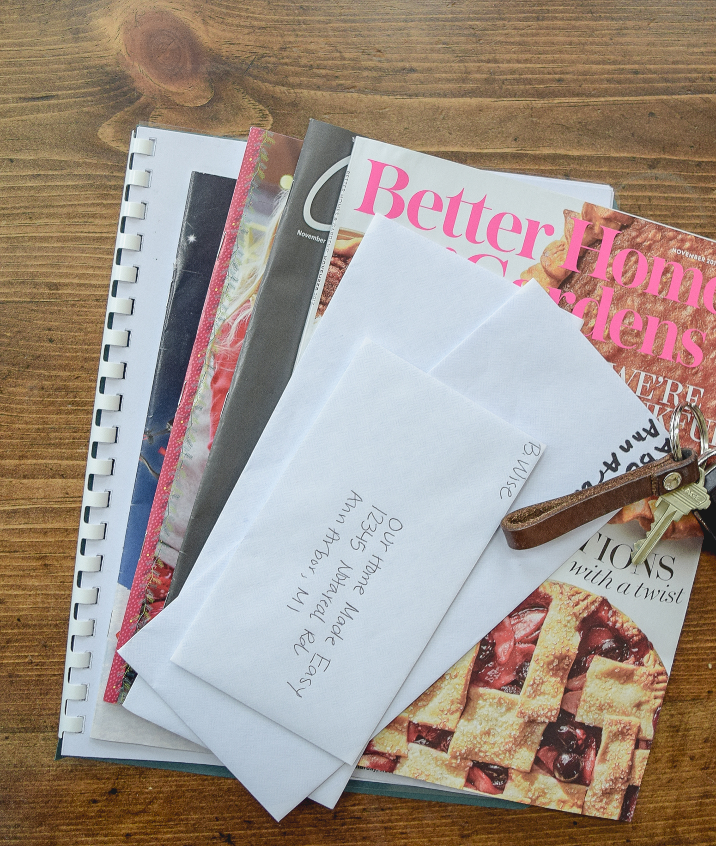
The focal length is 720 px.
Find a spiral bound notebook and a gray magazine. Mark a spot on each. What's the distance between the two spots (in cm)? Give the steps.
Spiral bound notebook: at (124, 425), depth ≈ 33.3 cm
Gray magazine: at (271, 330), depth ≈ 32.0 cm
Gap across the image ≈ 8.2 cm
Depth gap = 33.3 - 32.0 = 1.3 cm
Total distance = √(gap across the image² + depth gap²) = √(8.2² + 1.3²) = 8.3 cm
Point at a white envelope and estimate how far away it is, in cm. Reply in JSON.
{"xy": [407, 326], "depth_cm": 31.9}
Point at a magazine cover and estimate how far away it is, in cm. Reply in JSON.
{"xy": [209, 378], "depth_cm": 32.6}
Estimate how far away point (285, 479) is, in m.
0.309
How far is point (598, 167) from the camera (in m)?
0.337
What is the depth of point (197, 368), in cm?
32.8
